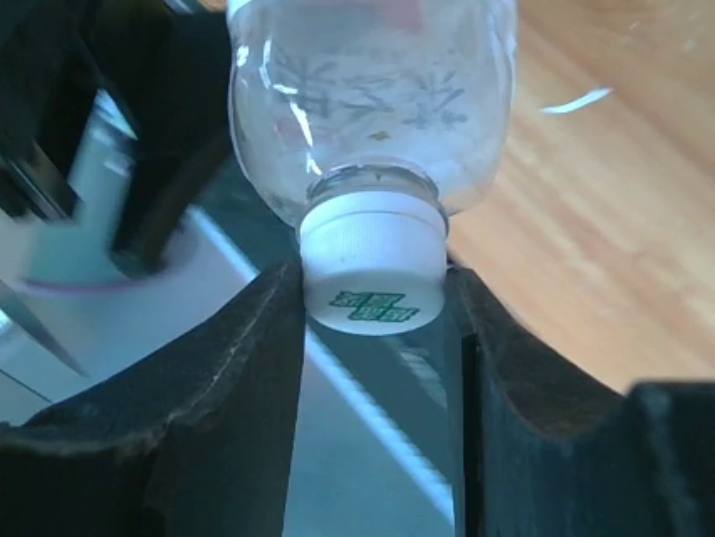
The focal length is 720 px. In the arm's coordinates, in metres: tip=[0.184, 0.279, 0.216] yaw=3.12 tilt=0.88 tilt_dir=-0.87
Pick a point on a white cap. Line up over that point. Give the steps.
White cap: at (373, 265)
Going straight down, the gripper lands at: (373, 272)
Gap right in the image ≈ 0.006 m
Gap up in the image ≈ 0.004 m
Image right, in the arm's axes = (cos(yaw), sin(yaw)) = (cos(3.12), sin(3.12)) = (-1.000, 0.022)
Image up, in the arm's axes = (-sin(yaw), cos(yaw)) = (-0.022, -1.000)
Move = gap right × image right + gap up × image up = 0.006 × (-1.000, 0.022) + 0.004 × (-0.022, -1.000) = (-0.006, -0.004) m
Goal = tip + move = (0.184, 0.279) + (-0.006, -0.004) = (0.178, 0.275) m
Length of the move = √((-0.006)² + (-0.004)²) = 0.007 m
Lined up already (within 0.02 m)? 0.007 < 0.02, so yes
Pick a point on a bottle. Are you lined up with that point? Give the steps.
Bottle: at (373, 41)
Going straight down, the gripper lands at: (373, 272)
Gap right in the image ≈ -0.011 m
Gap up in the image ≈ 0.046 m
Image right, in the arm's axes = (cos(yaw), sin(yaw)) = (cos(3.12), sin(3.12)) = (-1.000, 0.022)
Image up, in the arm's axes = (-sin(yaw), cos(yaw)) = (-0.022, -1.000)
Move = gap right × image right + gap up × image up = -0.011 × (-1.000, 0.022) + 0.046 × (-0.022, -1.000) = (0.010, -0.046) m
Goal = tip + move = (0.184, 0.279) + (0.010, -0.046) = (0.194, 0.233) m
Length of the move = √(0.010² + (-0.046)²) = 0.047 m
Lined up (within 0.02 m)? 0.047 ≥ 0.02, so no
